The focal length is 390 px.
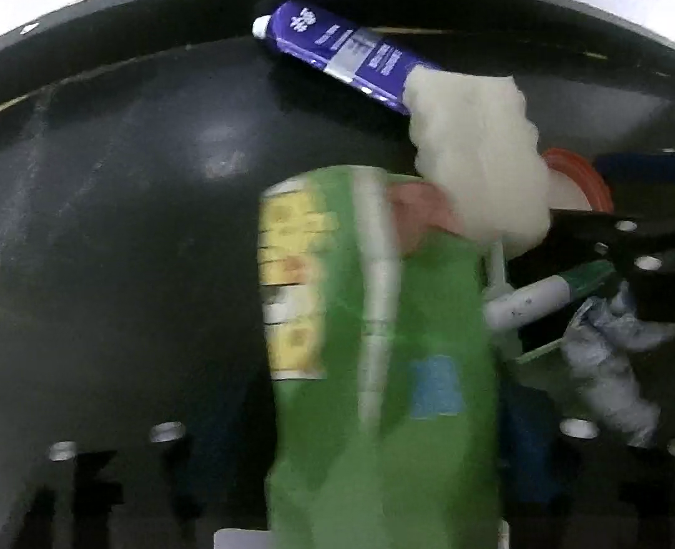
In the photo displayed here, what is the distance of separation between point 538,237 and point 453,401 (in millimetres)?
80

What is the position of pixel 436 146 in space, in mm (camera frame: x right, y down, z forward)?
(35, -46, 130)

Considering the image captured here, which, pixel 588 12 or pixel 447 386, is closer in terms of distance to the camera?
pixel 447 386

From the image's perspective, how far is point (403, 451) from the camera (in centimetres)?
8.0

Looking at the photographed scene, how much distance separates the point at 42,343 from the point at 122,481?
90 millimetres

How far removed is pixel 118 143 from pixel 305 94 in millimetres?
92

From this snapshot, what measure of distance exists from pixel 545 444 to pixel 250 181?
0.445 ft

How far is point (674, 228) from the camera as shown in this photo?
91 millimetres

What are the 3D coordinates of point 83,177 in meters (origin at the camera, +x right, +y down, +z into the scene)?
(-0.114, -0.041, 0.140)

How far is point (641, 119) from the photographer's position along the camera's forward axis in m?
0.219

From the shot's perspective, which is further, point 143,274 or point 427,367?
point 143,274

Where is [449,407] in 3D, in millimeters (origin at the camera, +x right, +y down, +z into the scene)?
(26, 31, 84)

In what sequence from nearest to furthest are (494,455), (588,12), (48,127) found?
(494,455) → (48,127) → (588,12)

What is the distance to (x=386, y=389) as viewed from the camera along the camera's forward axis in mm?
84

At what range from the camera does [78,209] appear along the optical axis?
135 mm

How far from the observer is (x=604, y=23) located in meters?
0.202

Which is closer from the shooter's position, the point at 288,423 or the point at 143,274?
the point at 288,423

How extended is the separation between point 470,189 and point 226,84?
125mm

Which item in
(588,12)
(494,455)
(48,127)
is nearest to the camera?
(494,455)

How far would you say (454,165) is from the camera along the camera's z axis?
128 millimetres

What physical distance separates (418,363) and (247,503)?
0.077 m

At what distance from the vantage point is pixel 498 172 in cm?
12.8

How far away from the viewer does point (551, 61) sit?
21.6cm
